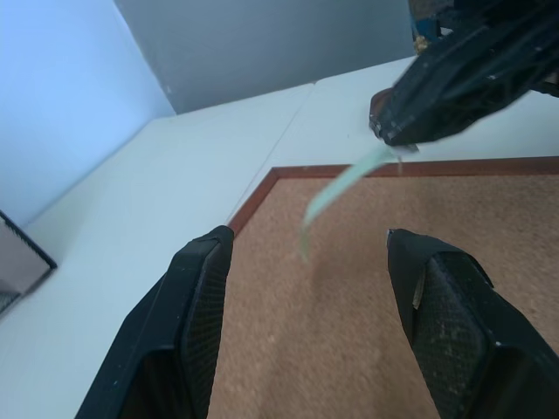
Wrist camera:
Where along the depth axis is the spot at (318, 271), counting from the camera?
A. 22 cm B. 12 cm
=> A
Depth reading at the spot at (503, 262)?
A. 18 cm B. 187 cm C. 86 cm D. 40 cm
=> A
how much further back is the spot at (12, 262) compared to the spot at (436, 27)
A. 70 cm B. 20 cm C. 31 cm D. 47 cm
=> B
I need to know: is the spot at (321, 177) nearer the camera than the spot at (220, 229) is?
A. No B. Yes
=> A
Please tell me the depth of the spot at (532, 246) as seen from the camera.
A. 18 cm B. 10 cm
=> A
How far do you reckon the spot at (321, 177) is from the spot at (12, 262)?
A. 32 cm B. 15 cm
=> A
